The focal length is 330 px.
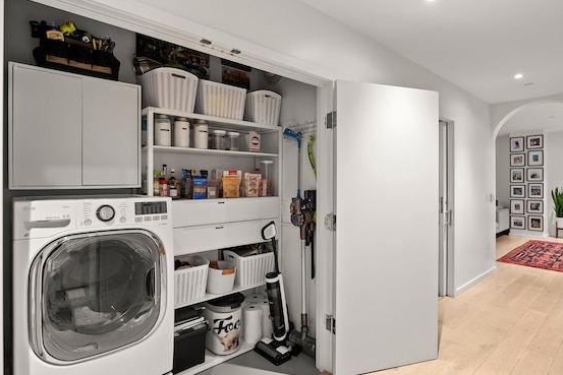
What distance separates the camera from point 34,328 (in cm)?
137

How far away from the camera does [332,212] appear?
227cm

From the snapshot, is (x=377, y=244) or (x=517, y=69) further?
(x=517, y=69)

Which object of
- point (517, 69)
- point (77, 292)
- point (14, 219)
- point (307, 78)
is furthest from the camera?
point (517, 69)

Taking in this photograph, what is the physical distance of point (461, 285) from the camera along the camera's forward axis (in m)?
3.96

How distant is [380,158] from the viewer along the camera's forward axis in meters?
2.33

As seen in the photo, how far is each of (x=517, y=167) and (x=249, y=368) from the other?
8217mm

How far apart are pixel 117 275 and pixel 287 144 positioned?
1644 millimetres

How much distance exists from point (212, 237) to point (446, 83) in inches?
119

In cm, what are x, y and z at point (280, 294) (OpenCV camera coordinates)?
(-1, 82, 257)

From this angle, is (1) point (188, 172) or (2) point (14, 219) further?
(1) point (188, 172)

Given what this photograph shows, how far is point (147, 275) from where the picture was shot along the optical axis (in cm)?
175

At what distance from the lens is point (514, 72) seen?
11.3 ft

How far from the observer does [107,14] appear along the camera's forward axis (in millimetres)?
1369

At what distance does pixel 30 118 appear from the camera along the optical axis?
1647mm

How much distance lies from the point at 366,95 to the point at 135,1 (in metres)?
1.49

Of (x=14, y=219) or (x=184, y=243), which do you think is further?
(x=184, y=243)

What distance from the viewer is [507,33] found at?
2548 mm

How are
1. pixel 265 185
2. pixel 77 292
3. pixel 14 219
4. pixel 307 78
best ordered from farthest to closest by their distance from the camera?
pixel 265 185 → pixel 307 78 → pixel 77 292 → pixel 14 219

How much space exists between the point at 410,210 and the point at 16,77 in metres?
2.48

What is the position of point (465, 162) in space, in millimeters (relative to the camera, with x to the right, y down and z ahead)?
(2185, -302, 3969)

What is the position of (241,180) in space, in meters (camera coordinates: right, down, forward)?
(-0.32, -0.06, 2.70)

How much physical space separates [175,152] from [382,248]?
5.40 feet
